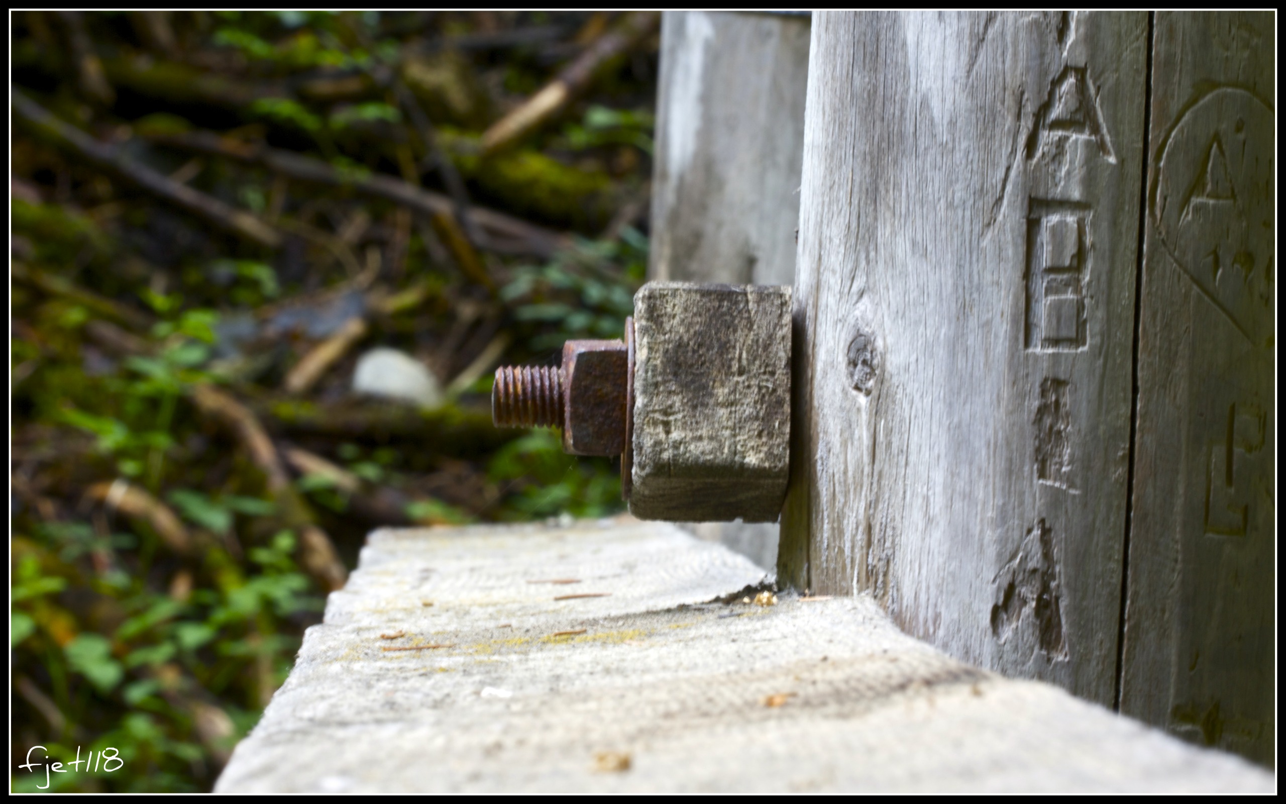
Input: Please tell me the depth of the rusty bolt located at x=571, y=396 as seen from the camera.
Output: 45.5 centimetres
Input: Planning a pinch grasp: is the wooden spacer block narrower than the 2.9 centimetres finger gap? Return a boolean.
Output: False
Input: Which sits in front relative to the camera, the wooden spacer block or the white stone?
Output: The wooden spacer block
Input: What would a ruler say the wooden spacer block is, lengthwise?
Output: 8.8 centimetres
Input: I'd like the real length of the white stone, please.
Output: 10.2 centimetres
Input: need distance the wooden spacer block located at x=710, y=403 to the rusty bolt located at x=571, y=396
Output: 5.6 centimetres
